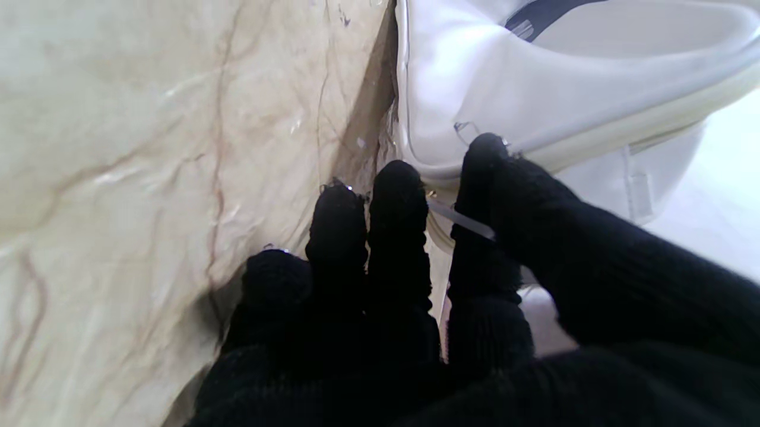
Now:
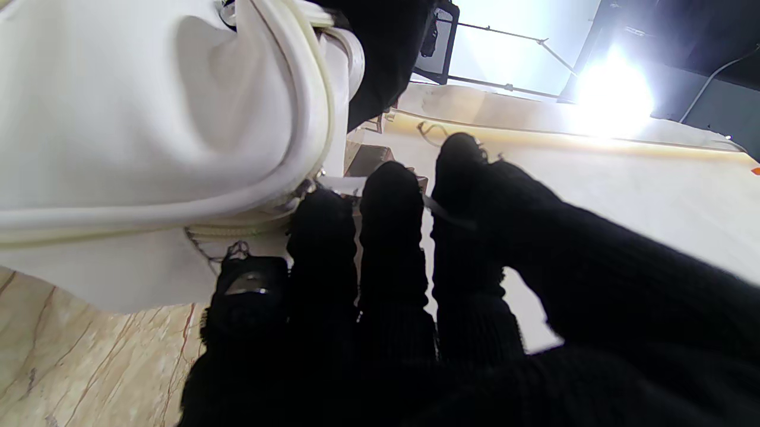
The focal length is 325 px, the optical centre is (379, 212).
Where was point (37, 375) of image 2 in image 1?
hidden
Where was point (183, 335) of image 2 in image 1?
hidden
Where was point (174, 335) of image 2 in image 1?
hidden
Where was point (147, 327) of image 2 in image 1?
hidden
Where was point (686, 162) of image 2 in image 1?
out of view
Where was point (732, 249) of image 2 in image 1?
out of view
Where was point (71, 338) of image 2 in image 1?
hidden
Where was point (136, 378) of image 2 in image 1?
hidden
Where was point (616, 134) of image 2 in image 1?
out of view
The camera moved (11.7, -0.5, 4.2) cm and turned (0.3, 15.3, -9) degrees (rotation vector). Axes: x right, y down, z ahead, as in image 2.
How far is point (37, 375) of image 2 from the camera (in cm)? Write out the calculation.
Same point in image 1: hidden, so can't triangulate
Estimated depth ≈ 18.3 cm
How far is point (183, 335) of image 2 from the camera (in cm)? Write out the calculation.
Same point in image 1: hidden, so can't triangulate
Estimated depth ≈ 31.5 cm
